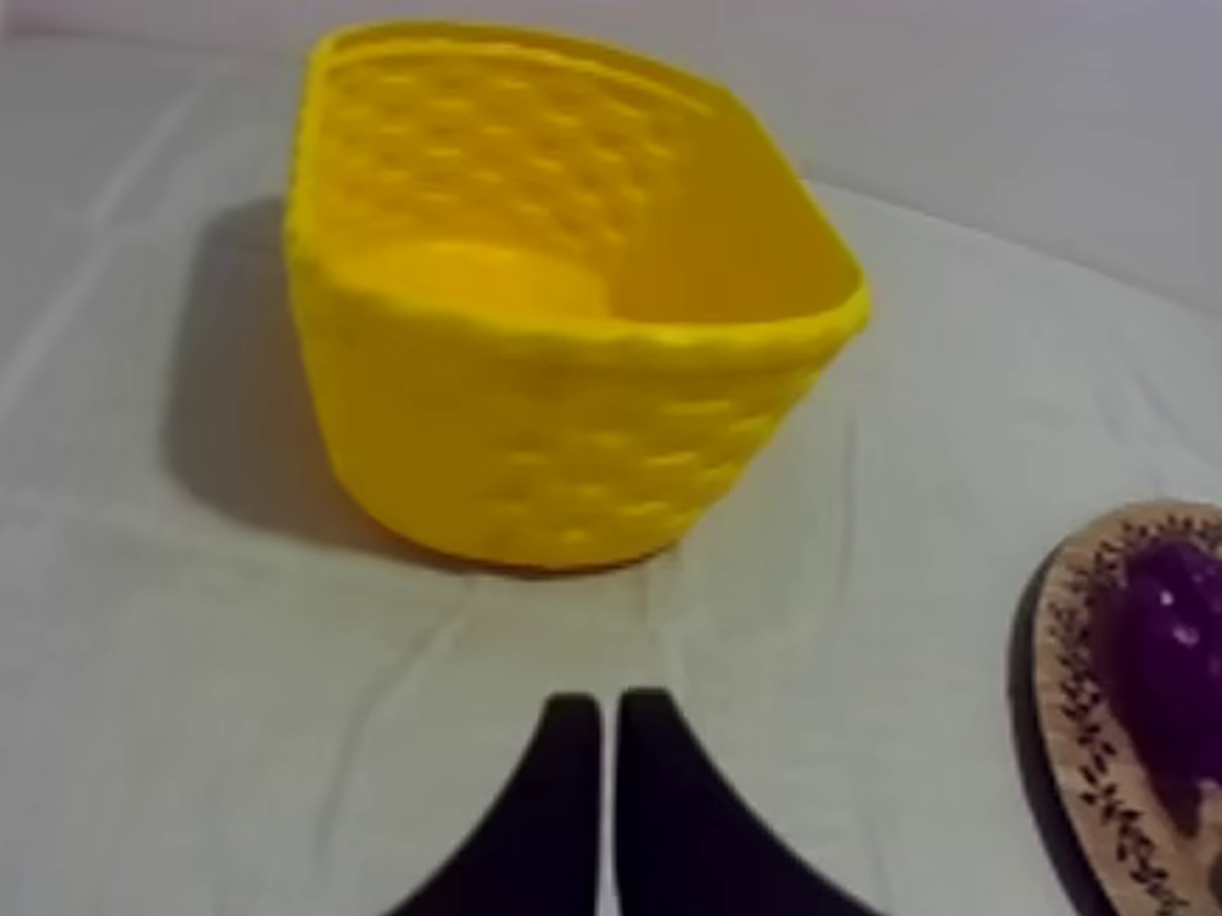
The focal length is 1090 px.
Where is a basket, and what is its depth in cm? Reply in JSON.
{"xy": [480, 228], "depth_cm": 49.5}
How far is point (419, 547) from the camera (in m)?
0.375
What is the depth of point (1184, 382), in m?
0.637
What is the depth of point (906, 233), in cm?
68.4
